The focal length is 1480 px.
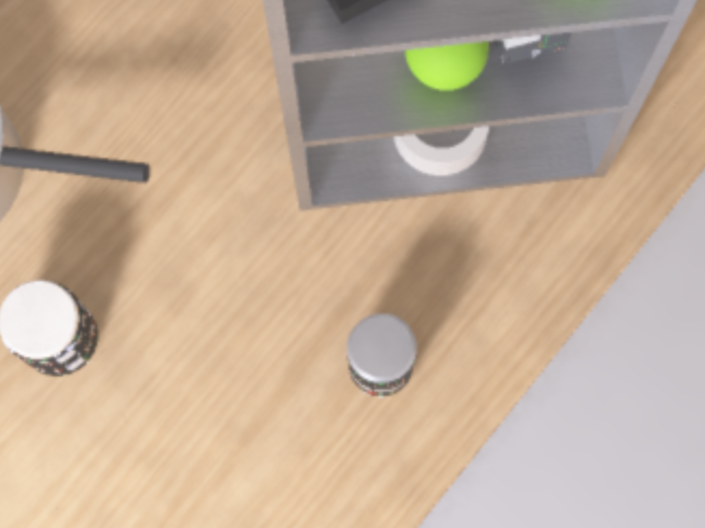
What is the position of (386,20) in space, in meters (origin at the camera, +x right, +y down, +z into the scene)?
(0.029, -0.207, 1.253)

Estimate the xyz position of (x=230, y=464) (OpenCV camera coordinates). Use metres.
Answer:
(-0.135, 0.222, 1.640)

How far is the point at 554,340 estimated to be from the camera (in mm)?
1668

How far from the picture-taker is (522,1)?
125.6 centimetres

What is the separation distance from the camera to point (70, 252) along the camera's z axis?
1.70 m

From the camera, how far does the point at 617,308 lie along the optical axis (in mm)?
2543

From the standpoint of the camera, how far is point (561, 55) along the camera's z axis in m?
1.49

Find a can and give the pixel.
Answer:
(381, 353)

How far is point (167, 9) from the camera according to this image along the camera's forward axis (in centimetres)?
176.9

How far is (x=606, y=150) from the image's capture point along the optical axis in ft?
5.29

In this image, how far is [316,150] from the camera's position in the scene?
1709 mm

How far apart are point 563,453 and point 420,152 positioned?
0.98 m
